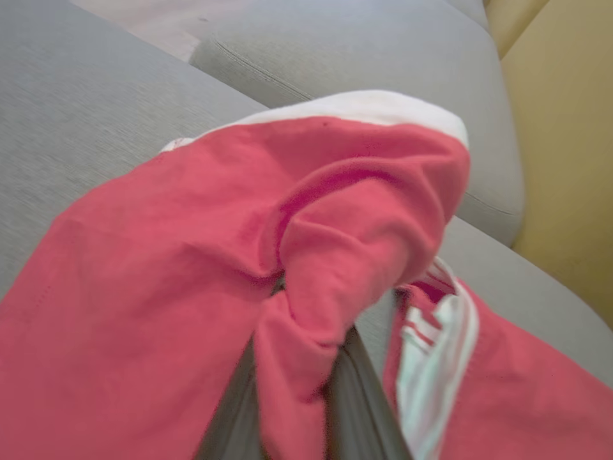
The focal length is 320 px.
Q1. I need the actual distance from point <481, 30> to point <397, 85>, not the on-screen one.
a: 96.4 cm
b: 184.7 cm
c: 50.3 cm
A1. a: 96.4 cm

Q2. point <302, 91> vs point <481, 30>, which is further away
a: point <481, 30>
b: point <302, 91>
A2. a: point <481, 30>

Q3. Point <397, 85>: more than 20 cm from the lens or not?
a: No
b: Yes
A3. b: Yes

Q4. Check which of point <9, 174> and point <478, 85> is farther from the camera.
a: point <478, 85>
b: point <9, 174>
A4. a: point <478, 85>

